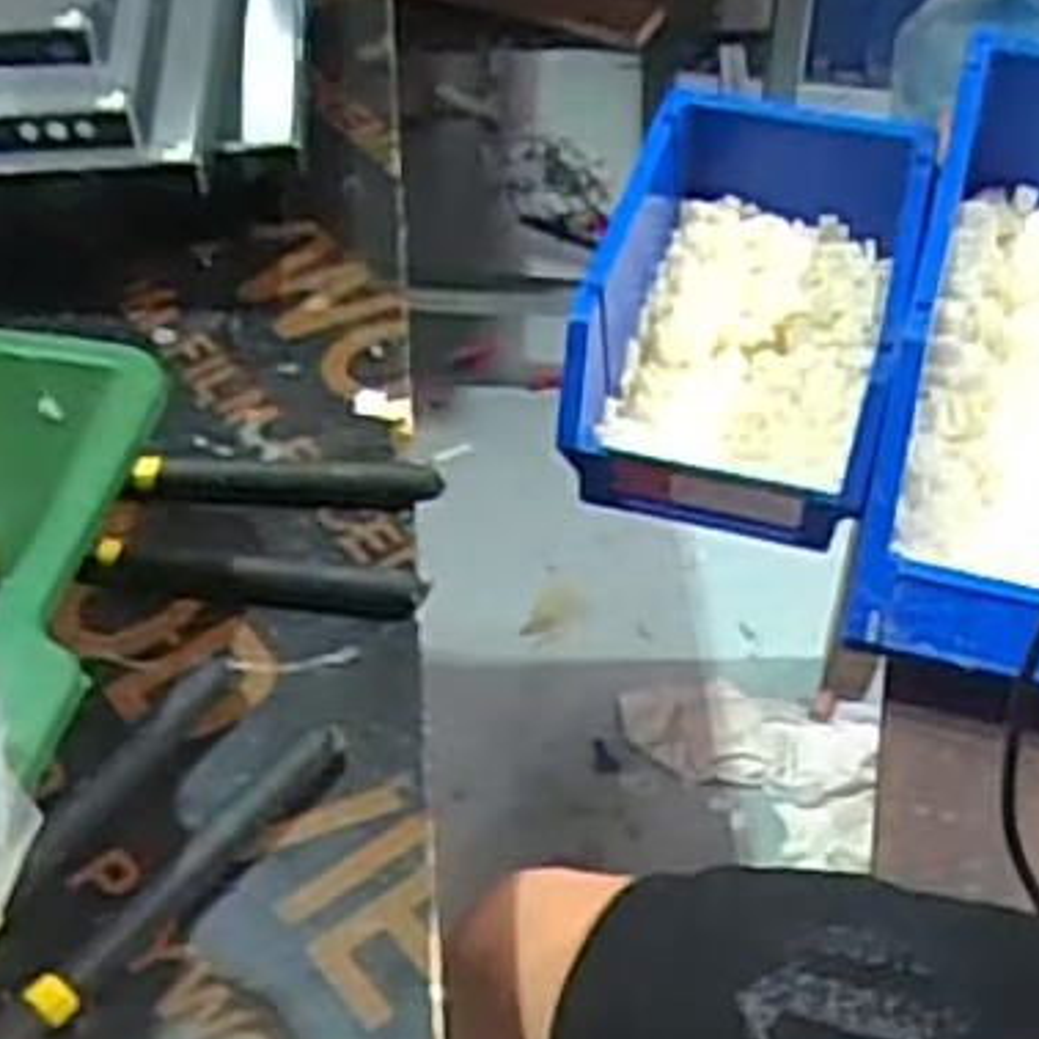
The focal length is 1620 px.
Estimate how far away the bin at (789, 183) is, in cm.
82.5
